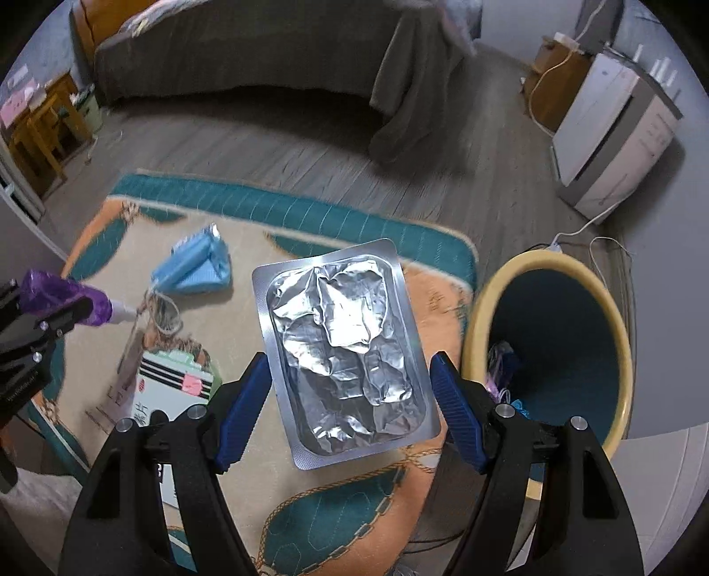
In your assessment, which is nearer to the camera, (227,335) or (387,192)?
(227,335)

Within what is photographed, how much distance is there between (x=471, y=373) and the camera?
0.178 meters

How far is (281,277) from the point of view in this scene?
11.6 centimetres

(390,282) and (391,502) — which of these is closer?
(390,282)

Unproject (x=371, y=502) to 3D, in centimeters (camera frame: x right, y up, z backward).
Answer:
(1.5, -15.6, -15.6)

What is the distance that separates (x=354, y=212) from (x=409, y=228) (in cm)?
5.5

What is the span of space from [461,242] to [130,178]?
0.456m

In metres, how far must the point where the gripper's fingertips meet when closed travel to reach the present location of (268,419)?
0.105

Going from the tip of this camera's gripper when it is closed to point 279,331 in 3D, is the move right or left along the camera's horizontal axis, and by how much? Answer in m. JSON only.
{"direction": "left", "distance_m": 0.031}

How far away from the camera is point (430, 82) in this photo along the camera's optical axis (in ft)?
1.571

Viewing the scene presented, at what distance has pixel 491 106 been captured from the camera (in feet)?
2.960

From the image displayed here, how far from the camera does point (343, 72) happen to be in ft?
1.617

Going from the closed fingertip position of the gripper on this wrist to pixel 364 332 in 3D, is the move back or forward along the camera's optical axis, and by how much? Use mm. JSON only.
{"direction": "back", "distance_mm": 20}

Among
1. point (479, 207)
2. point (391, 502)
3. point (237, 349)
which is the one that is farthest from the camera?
point (479, 207)

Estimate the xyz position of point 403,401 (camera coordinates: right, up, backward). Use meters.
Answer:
(0.022, -0.046, -0.104)

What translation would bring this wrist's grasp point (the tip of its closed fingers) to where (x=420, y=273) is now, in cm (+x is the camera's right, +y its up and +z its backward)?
(6.0, 5.1, -10.7)

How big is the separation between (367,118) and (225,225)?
0.688 m

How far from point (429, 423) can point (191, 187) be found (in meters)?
0.331

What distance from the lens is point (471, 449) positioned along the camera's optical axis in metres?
0.063

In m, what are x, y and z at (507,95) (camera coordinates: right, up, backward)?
(0.861, 1.074, -1.033)

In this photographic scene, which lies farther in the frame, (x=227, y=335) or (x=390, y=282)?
(x=227, y=335)

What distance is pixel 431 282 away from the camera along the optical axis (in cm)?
23.4

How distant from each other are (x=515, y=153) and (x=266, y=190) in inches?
35.09

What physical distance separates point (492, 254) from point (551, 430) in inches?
21.87

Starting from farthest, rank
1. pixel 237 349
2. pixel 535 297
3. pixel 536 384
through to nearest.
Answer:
pixel 536 384 > pixel 535 297 > pixel 237 349

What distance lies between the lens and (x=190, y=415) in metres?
0.067

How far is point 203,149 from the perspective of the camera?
0.638m
